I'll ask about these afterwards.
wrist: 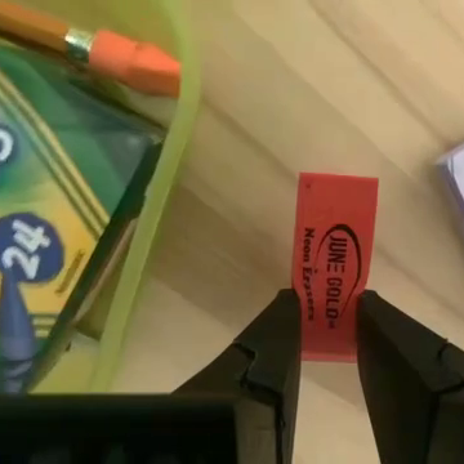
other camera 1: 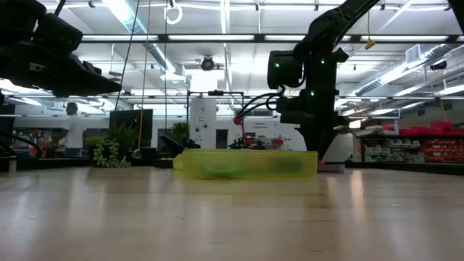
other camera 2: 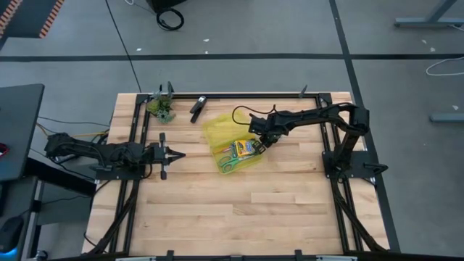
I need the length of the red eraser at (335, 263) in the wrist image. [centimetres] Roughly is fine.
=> 4
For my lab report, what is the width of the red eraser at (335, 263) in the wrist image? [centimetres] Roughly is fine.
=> 2
